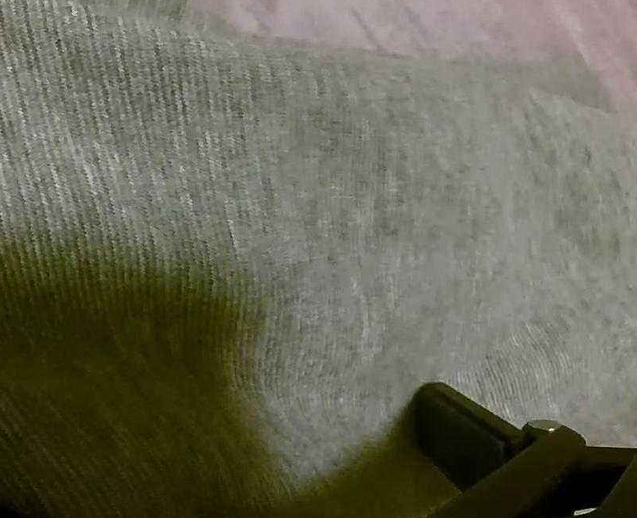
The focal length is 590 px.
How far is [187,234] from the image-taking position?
106 mm

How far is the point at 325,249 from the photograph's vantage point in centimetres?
13.3

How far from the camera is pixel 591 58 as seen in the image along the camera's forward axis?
1.212ft

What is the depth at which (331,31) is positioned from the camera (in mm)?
222

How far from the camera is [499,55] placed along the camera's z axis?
0.942ft

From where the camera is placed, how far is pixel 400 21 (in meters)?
0.250

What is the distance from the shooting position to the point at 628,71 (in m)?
0.402
